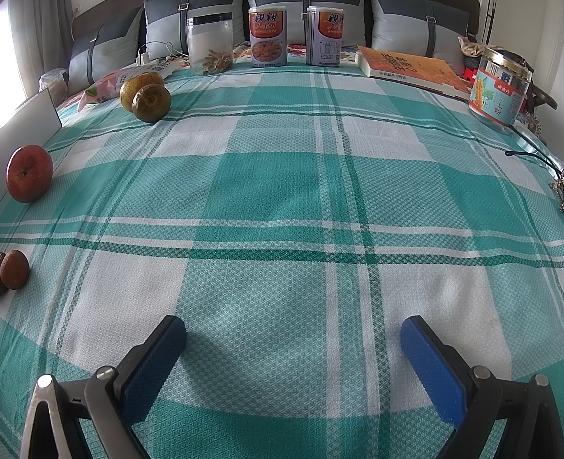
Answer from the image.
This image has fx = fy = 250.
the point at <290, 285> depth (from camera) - 120 millimetres.
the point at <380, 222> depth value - 145 millimetres.
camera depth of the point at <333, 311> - 111 millimetres.
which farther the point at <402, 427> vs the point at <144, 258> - The point at <144, 258>.
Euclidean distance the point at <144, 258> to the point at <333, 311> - 109 millimetres.
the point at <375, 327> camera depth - 104 millimetres.
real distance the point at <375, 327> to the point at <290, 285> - 45 millimetres.
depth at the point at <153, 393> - 68 millimetres.
